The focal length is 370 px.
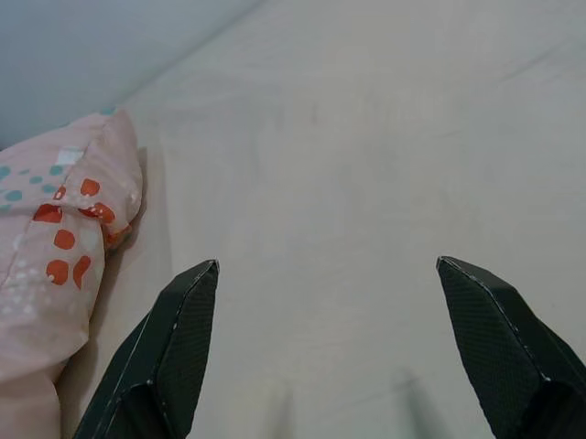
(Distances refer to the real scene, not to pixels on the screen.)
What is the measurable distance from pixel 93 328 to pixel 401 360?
0.943 feet

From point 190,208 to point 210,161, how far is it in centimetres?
8.6

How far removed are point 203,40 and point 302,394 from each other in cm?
83.7

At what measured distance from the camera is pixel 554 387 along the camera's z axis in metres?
0.064

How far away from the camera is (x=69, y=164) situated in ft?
1.371

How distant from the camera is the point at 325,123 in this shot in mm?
414

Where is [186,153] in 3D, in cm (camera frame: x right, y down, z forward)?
(-15.4, -8.8, 53.2)

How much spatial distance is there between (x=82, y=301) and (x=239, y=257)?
0.532 feet

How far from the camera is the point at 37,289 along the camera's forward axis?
0.319m

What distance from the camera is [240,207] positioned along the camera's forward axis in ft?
1.227

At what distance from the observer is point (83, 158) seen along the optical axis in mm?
425

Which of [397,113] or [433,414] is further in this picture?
[397,113]

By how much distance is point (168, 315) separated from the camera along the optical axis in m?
0.079

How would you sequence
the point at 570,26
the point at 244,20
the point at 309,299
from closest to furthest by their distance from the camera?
the point at 309,299
the point at 570,26
the point at 244,20

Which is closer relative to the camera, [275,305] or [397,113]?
[275,305]

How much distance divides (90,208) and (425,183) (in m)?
0.327

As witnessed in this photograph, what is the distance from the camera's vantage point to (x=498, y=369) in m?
0.078

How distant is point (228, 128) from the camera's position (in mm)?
524

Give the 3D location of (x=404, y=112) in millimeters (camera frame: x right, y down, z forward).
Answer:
(108, -100, 360)

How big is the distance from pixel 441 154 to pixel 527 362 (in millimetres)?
249

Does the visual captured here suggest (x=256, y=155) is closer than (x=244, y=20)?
Yes

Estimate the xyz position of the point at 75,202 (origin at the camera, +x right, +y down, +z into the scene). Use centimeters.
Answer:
(-22.3, -1.2, 37.7)

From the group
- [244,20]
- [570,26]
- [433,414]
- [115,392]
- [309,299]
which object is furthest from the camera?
[244,20]
